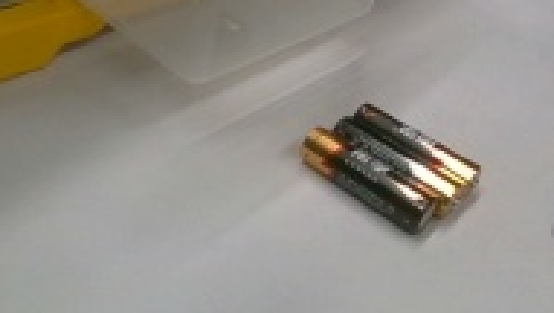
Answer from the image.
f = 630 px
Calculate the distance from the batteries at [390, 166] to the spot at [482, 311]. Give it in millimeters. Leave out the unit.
55
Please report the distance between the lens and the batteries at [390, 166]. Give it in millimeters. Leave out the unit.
230
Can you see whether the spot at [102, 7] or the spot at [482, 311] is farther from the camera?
spot at [102, 7]
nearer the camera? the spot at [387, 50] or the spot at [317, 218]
spot at [317, 218]
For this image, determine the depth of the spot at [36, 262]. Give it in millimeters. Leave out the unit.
179
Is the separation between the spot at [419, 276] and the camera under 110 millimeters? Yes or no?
no
